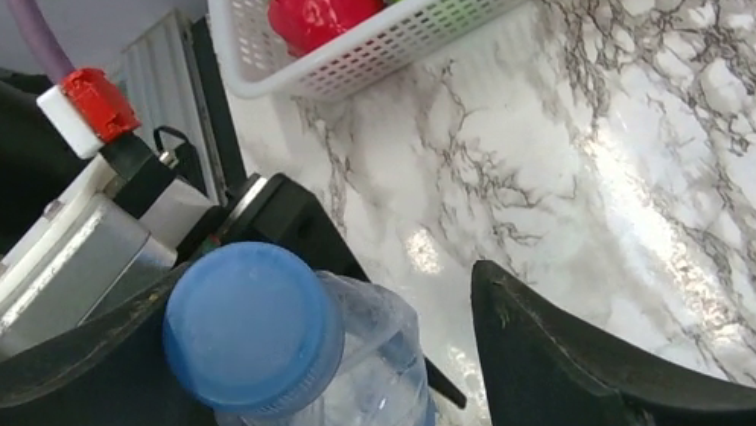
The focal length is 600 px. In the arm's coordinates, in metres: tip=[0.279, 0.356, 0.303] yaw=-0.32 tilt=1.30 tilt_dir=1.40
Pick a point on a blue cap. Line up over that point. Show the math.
Blue cap: pixel (253, 326)
Spot straight below the gripper: (356, 283)
Gap right in the picture ≈ 0.007 m, after correcting for the viewing angle (in raw pixels, the point is left of the landing spot)
Gap up in the picture ≈ -0.020 m
Picture right, in the arm's axes = (cos(yaw), sin(yaw)) = (cos(-0.32), sin(-0.32)) = (0.949, -0.315)
Picture up, in the arm's axes = (-sin(yaw), cos(yaw)) = (0.315, 0.949)
Move = gap right × picture right + gap up × picture up = 0.007 × (0.949, -0.315) + (-0.020) × (0.315, 0.949) = (0.000, -0.021) m
New position = tip + move = (0.279, 0.356) + (0.000, -0.021) = (0.279, 0.335) m
Distance to move = √(0.000² + (-0.021)²) = 0.021 m
Lined up already (within 0.02 m)? 0.021 ≥ 0.02, so no
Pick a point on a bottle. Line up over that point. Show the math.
Bottle: pixel (303, 359)
Spot straight below the gripper: (356, 283)
Gap right in the picture ≈ 0.014 m, after correcting for the viewing angle (in raw pixels, the point is left of the landing spot)
Gap up in the picture ≈ -0.026 m
Picture right, in the arm's axes = (cos(yaw), sin(yaw)) = (cos(-0.32), sin(-0.32)) = (0.949, -0.315)
Picture up, in the arm's axes = (-sin(yaw), cos(yaw)) = (0.315, 0.949)
Move = gap right × picture right + gap up × picture up = 0.014 × (0.949, -0.315) + (-0.026) × (0.315, 0.949) = (0.005, -0.029) m
New position = tip + move = (0.279, 0.356) + (0.005, -0.029) = (0.284, 0.327) m
Distance to move = √(0.005² + (-0.029)²) = 0.029 m
Lined up already (within 0.02 m)? 0.029 ≥ 0.02, so no
